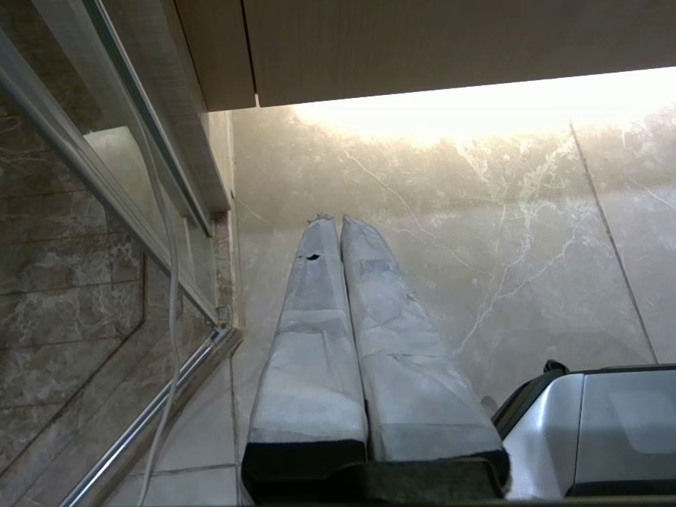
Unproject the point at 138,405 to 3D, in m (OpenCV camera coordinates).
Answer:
(-0.261, 0.199, 0.598)

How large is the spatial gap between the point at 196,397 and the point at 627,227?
687 mm

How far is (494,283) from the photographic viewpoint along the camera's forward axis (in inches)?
28.27

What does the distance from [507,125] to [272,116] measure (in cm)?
38.8

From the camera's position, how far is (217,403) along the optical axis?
63.1 cm

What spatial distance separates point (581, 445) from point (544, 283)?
13.30 inches

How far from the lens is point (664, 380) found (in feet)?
1.464

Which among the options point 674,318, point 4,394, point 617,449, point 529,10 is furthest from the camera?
point 674,318

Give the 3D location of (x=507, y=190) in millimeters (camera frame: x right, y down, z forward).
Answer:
(262, -98, 773)

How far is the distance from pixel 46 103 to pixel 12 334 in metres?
0.537

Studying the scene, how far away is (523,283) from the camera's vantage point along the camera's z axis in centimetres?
72.1

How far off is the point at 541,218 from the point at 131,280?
62.3 centimetres

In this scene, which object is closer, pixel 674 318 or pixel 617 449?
pixel 617 449

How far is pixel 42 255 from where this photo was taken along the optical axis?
667 millimetres

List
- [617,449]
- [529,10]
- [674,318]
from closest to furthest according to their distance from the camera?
[617,449], [529,10], [674,318]

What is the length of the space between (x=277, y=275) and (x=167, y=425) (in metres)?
0.255

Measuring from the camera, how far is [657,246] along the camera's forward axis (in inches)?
29.81

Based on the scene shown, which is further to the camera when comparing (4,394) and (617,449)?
(4,394)

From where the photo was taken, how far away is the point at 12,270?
25.72 inches

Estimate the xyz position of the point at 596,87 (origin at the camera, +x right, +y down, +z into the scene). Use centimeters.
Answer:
(43.1, -27.9, 84.0)

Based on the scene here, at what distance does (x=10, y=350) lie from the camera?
0.609 m

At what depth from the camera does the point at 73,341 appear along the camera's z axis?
2.047 feet

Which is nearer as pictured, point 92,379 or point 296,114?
point 92,379
